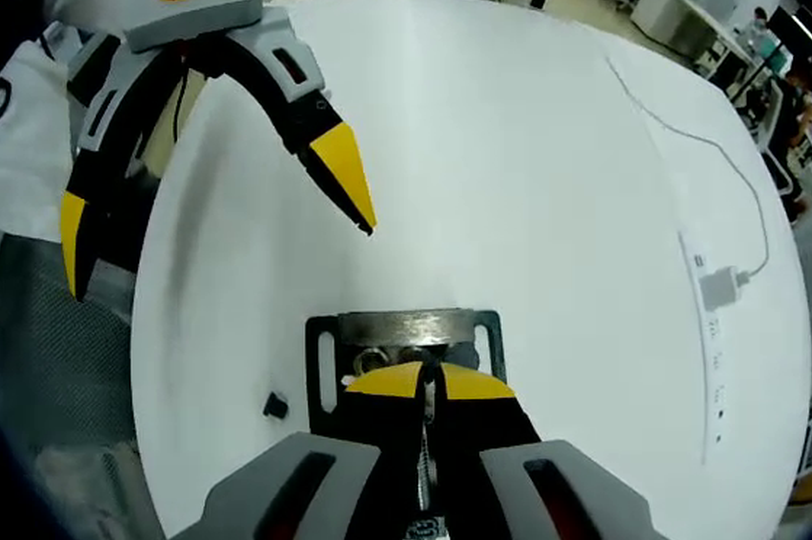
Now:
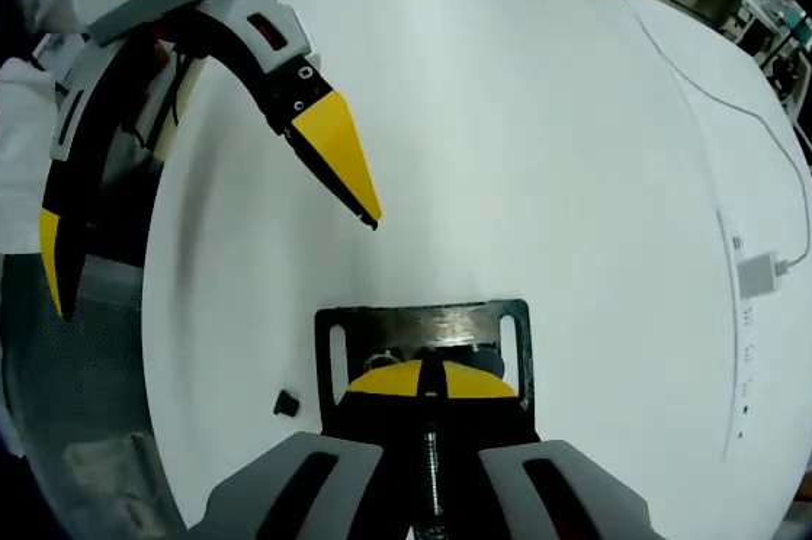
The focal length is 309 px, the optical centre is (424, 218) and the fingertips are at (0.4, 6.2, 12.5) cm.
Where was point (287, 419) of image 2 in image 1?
[276, 421]
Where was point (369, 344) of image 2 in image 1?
[358, 344]
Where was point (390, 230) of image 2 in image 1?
[378, 243]
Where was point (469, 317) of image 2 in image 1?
[448, 319]
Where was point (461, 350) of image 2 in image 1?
[441, 348]
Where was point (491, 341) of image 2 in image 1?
[467, 341]
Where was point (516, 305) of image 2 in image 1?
[489, 316]
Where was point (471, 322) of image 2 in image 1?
[449, 324]
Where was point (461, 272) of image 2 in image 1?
[440, 280]
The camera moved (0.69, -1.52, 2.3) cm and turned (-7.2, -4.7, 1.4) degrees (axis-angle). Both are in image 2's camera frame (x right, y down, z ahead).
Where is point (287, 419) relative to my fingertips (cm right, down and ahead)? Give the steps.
Same point in image 1: (276, 421)
Lens distortion: large, but it mostly cancels out here
Corrected for the turn = (276, 421) rotated by (7.2, 4.7, -1.4) degrees = (319, 367)
Disparity in y = 367 - 419 = -52 px
Pixels from centre = 367 - 218 = 149 px
Depth = (focal length * move down - pixels from centre * move ahead) / disparity = (309 * (-1.52) - 149 * 2.3) / (-52) = (-469.68 - 342.7) / (-52) = -812.38 / (-52) = 15.6 cm
Right of the camera ~ -9.0 cm
Down from the camera ~ 13.2 cm
From the fingertips = (right, down, depth) - fingertips = (-9.0, 13.2, 15.6) - (0.4, 6.2, 12.5) = (-9.4, 7.0, 3.1) cm
Between the fingers? no
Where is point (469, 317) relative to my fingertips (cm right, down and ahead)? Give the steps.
Same point in image 1: (448, 319)
Lens distortion: small
Corrected for the turn = (448, 319) rotated by (7.2, 4.7, -1.4) degrees = (475, 277)
Disparity in y = 277 - 317 = -40 px
Pixels from centre = 277 - 218 = 59 px
Depth = (focal length * move down - pixels from centre * move ahead) / disparity = (309 * (-1.52) - 59 * 2.3) / (-40) = (-469.68 - 135.7) / (-40) = -605.38 / (-40) = 15.1 cm
Right of the camera ~ 2.3 cm
Down from the camera ~ 5.1 cm
From the fingertips = (right, down, depth) - fingertips = (2.3, 5.1, 15.1) - (0.4, 6.2, 12.5) = (1.9, -1.1, 2.6) cm
Between the fingers? no
